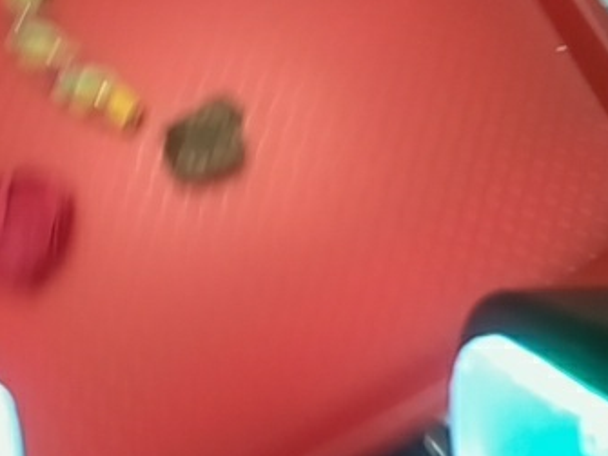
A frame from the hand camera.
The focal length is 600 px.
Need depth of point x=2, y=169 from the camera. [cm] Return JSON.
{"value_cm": 25.2}

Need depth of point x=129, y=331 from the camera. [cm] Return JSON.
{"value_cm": 25.4}

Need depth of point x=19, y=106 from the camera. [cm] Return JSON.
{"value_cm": 25.4}

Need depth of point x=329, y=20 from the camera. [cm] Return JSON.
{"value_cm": 26.7}

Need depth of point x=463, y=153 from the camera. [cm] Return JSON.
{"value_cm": 26.8}

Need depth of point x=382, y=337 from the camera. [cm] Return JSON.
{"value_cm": 26.1}

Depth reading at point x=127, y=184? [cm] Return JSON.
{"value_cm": 25.6}

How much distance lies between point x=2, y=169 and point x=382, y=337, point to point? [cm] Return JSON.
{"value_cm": 18.1}

